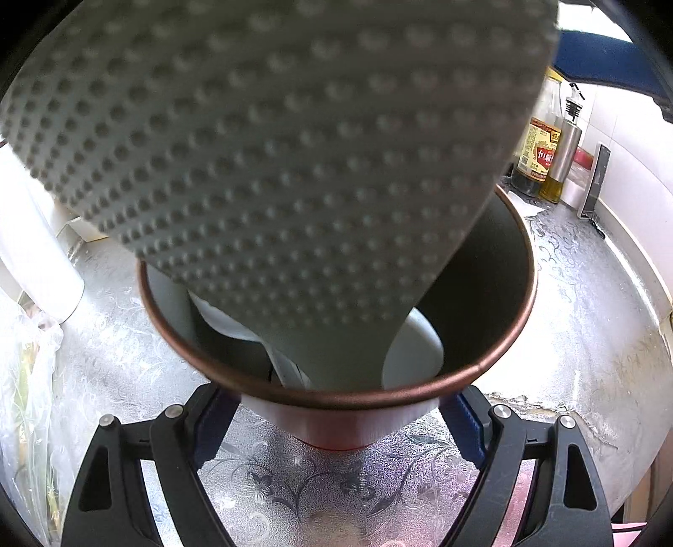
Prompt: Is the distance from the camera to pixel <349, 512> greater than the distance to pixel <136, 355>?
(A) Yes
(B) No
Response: B

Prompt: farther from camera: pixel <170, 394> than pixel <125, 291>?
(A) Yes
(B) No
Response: B

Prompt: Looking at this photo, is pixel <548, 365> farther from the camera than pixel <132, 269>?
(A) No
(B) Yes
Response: A

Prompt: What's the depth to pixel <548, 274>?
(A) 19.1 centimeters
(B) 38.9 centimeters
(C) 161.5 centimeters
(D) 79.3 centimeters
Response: A

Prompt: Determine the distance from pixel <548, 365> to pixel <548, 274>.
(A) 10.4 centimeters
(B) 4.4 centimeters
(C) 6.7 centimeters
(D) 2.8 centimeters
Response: A

